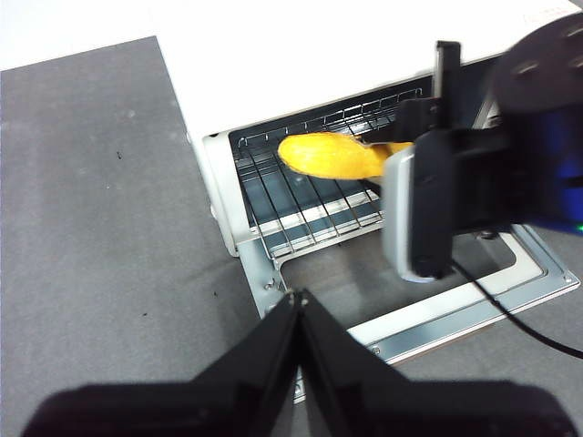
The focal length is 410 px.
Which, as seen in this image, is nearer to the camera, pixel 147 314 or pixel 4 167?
pixel 147 314

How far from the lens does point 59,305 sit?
0.438m

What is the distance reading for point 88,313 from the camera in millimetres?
432

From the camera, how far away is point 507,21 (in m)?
0.346

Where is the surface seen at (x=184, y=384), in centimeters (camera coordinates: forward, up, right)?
(5.7, -2.3, -1.6)

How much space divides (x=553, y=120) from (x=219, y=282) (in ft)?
1.185

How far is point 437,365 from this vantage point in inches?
15.30

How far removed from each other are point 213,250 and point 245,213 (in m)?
0.099

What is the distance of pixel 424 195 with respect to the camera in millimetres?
183

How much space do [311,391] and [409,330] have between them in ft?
0.927

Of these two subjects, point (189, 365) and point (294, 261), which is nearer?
point (189, 365)

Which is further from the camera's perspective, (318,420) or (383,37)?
(383,37)

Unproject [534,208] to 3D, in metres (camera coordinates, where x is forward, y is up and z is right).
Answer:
(0.170, 0.004, 0.096)

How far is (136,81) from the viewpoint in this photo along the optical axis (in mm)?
655

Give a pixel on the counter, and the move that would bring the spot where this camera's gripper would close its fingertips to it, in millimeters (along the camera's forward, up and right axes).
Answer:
(101, 228), offset (370, 18, -234)

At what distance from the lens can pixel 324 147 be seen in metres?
0.325

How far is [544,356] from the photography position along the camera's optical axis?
388 mm

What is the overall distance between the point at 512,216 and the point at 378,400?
0.157m
